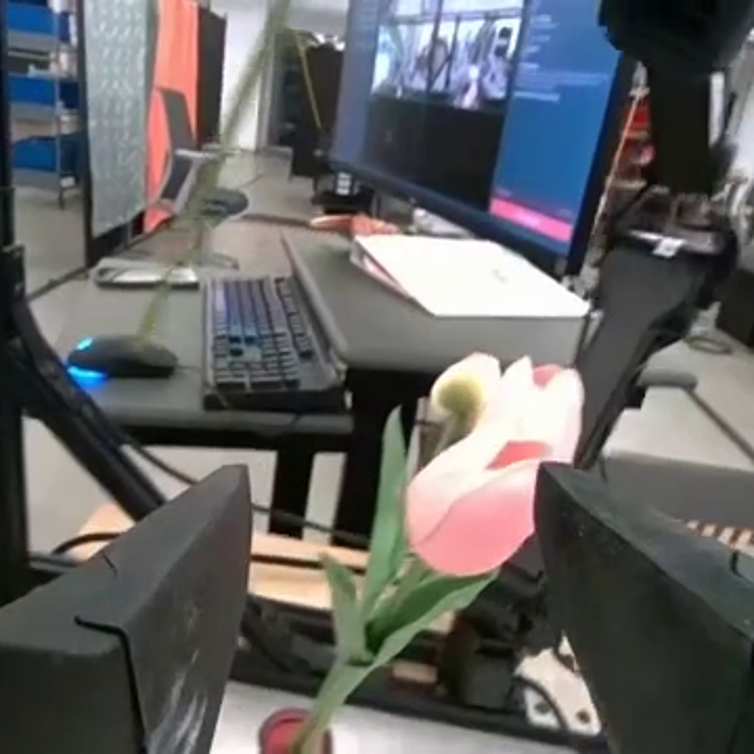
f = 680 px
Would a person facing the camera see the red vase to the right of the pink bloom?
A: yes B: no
A
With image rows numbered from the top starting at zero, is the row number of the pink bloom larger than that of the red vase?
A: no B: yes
A
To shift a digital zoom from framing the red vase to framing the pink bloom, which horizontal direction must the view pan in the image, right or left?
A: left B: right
B
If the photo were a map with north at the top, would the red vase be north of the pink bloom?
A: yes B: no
B
